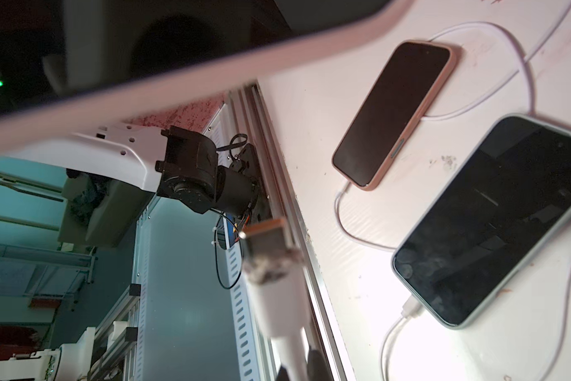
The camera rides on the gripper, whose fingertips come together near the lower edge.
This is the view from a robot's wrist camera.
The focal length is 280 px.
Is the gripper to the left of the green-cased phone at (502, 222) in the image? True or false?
True.
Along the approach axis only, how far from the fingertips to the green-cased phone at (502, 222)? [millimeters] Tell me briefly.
Something like 116 millimeters.
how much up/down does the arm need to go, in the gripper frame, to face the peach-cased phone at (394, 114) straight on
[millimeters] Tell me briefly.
Shift 38 millimeters up to line up.
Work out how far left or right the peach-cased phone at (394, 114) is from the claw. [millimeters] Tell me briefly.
Looks like 98 millimeters right.
